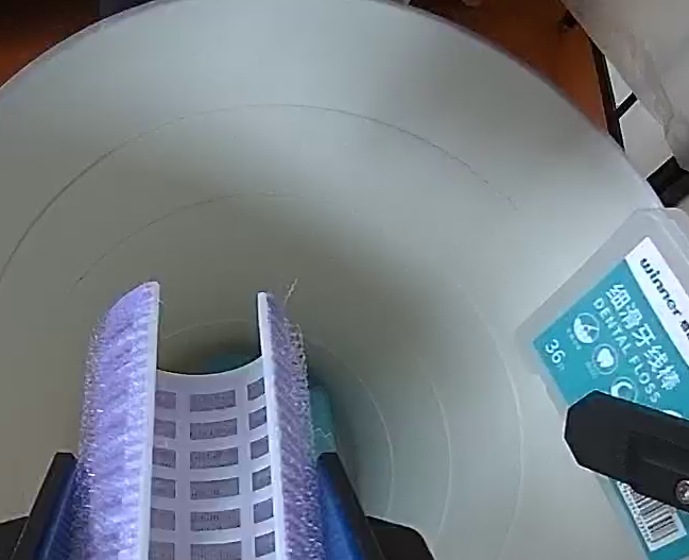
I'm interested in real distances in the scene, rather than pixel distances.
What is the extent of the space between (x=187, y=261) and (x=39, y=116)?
0.405ft

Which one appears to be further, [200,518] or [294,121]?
[294,121]

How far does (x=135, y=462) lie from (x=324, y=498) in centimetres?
3.2

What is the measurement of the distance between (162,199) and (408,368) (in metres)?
0.18

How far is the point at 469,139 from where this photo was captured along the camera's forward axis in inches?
10.20

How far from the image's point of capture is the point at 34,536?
0.08 metres

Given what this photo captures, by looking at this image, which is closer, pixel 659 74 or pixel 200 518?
pixel 200 518

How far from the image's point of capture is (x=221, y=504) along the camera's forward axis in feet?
0.32

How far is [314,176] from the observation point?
27.9 cm

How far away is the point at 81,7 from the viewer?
3.473 ft

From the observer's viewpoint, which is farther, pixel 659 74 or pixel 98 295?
pixel 659 74

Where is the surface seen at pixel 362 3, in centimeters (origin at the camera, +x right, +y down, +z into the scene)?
(1.0, -9.7, 21.8)

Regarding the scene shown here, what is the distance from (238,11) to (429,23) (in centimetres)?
6.9

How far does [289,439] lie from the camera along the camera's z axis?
0.353 ft

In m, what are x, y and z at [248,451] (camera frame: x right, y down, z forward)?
(-0.015, 0.028, 0.105)

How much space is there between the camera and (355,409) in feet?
1.34

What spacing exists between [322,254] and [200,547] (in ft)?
0.80

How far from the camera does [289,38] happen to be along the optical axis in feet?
0.73

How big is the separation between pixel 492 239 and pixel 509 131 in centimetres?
5.6

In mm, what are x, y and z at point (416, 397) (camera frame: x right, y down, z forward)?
(43, 66, 370)

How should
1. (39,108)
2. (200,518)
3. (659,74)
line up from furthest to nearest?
1. (659,74)
2. (39,108)
3. (200,518)

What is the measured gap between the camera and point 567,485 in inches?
10.73

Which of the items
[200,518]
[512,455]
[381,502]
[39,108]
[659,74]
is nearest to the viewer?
[200,518]
